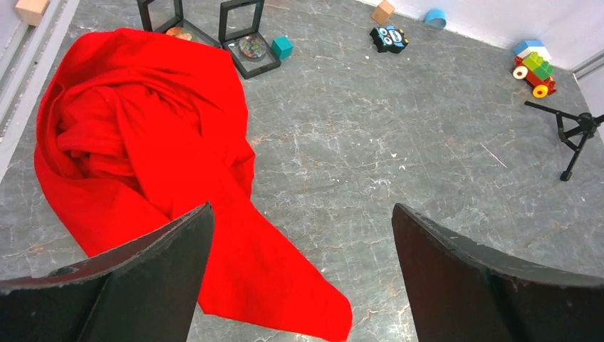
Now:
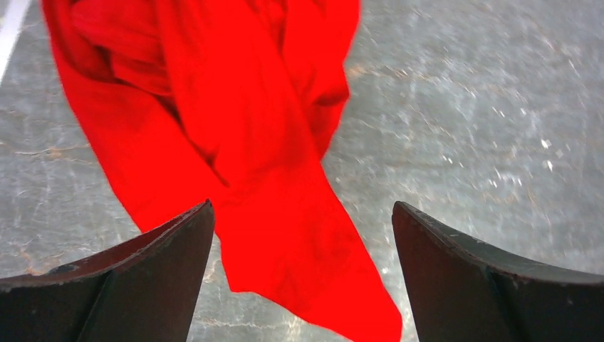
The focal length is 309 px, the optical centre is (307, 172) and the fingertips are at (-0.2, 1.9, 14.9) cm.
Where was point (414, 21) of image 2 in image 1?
[282, 105]
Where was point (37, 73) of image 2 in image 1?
[21, 193]
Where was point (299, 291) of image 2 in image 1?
[263, 304]
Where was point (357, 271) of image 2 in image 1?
[303, 275]
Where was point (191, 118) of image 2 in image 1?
[150, 188]
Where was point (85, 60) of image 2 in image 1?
[66, 169]
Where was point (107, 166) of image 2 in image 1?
[86, 241]
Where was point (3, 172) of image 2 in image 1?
out of view
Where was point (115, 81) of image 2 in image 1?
[89, 177]
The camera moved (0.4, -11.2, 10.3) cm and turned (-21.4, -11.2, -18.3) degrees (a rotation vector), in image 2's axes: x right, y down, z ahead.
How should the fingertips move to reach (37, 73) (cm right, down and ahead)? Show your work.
Same point in image 1: (21, 193)
Lens distortion: small
Without the rotation = (21, 193) rotated by (21.4, 11.2, 18.3) degrees = (121, 2)
Shift in x = 121 - 37 = 84 px
Pixels from centre = 121 - 307 = -186 px
Depth = (focal length * move right - pixels from centre * move ahead) / shift = (309 * 0.4 - (-186) * 10.3) / 84 = (123.6 - (-1915.8)) / 84 = 2039.4 / 84 = 24.3 cm
Right of the camera ≈ -21.5 cm
Down from the camera ≈ -7.9 cm
From the fingertips = (right, down, depth) - fingertips = (-21.5, -7.9, 24.3) - (-0.2, 1.9, 14.9) = (-21.3, -9.8, 9.4) cm
Would closing now pinch that exact spot? no
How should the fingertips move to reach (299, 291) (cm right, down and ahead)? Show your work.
Same point in image 1: (263, 304)
Lens distortion: small
Without the rotation = (263, 304) rotated by (21.4, 11.2, 18.3) degrees = (306, 173)
Shift in y = 173 - 291 = -118 px
Pixels from centre = 173 - 172 = 1 px
Depth = (focal length * move down - pixels from centre * move ahead) / shift = (309 * (-11.2) - 1 * 10.3) / (-118) = (-3460.8 - 10.3) / (-118) = -3471.1 / (-118) = 29.4 cm
Right of the camera = (x - centre x) * depth / focal length = (299 - 307) * 29.4 / 309 = -0.8 cm
Down from the camera = (y - centre y) * depth / focal length = (291 - 172) * 29.4 / 309 = 11.3 cm
From the fingertips = (right, down, depth) - fingertips = (-0.8, 11.3, 29.4) - (-0.2, 1.9, 14.9) = (-0.6, 9.4, 14.5) cm
Would closing now pinch that exact spot? no
